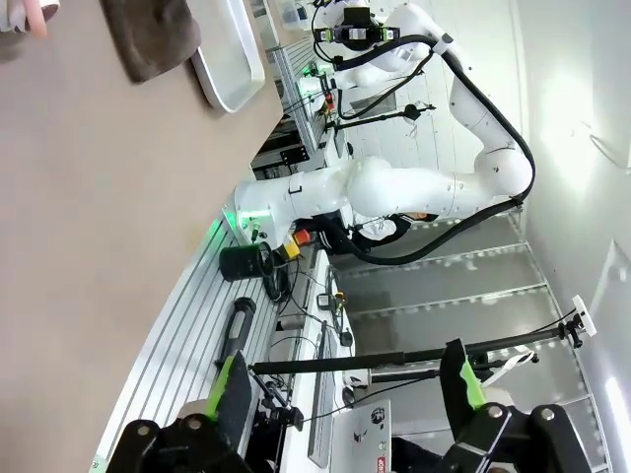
the spot at pixel column 378, row 327 camera distance (meters) = 3.18
nearest to cam (the spot at pixel column 562, row 122|the table at pixel column 89, row 198) = table at pixel column 89, row 198
depth order the spot at pixel column 184, row 359 vs the spot at pixel column 515, row 279 - farther = spot at pixel column 515, row 279
